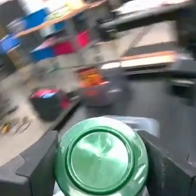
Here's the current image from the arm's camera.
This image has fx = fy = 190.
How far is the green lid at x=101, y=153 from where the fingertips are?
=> 0.022 m
